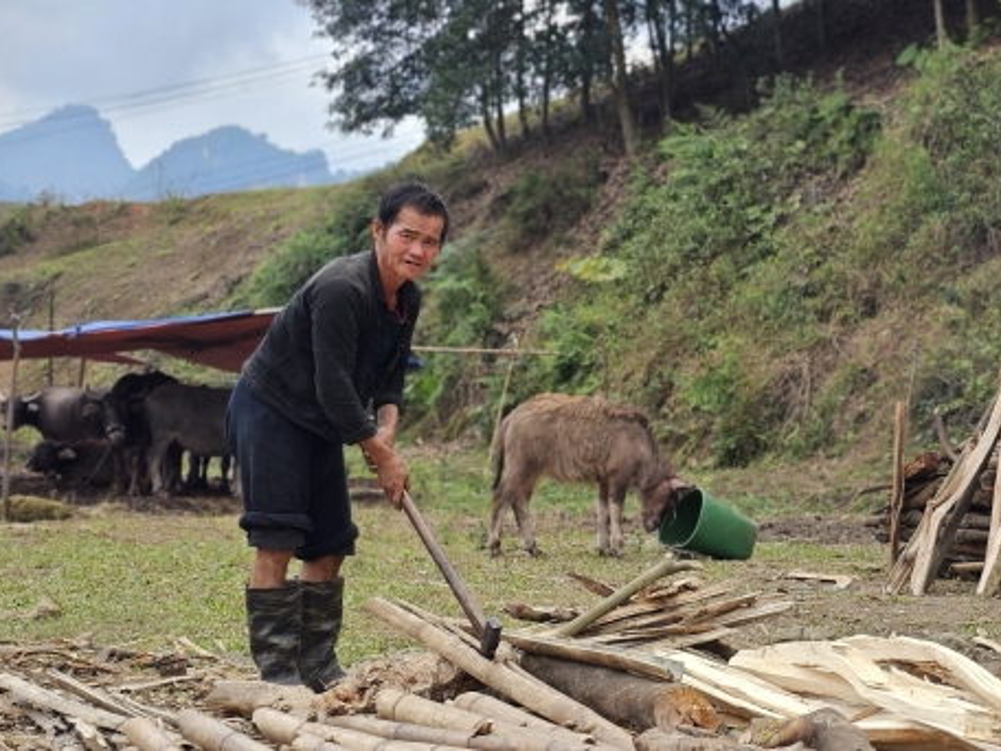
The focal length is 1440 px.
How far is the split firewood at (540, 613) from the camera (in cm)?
575.8
